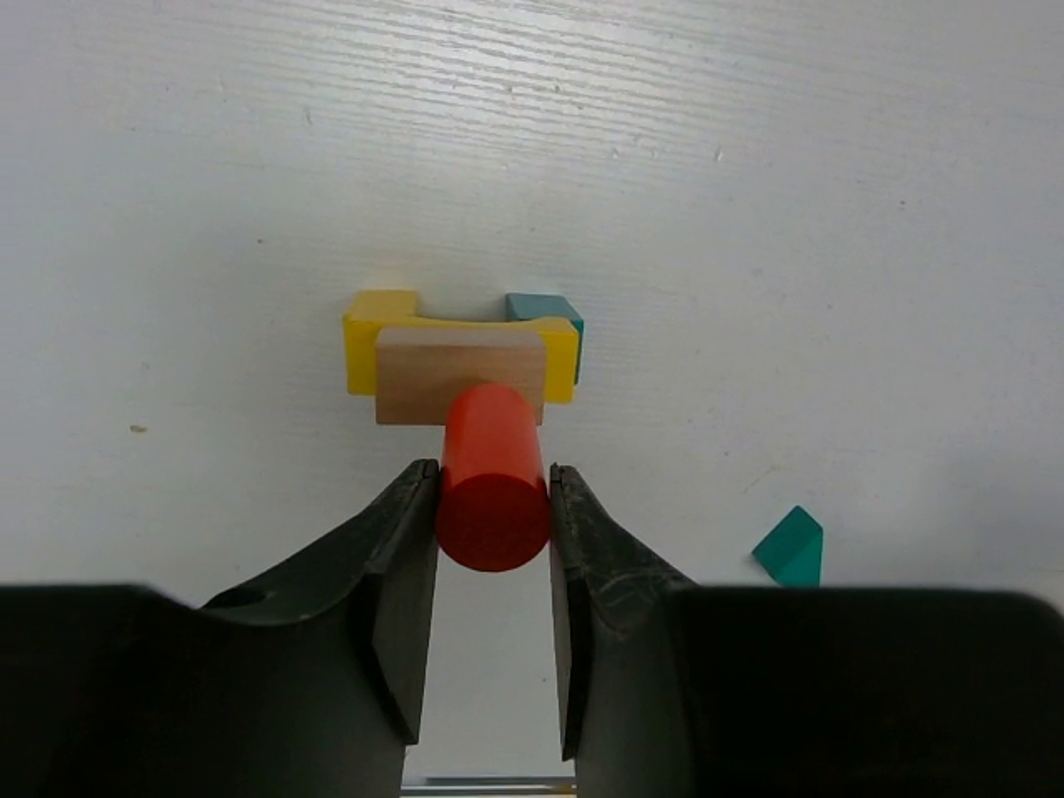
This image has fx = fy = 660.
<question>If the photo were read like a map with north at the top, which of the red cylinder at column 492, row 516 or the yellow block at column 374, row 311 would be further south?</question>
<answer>the red cylinder</answer>
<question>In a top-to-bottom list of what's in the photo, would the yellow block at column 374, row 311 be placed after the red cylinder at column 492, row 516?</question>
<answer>no</answer>
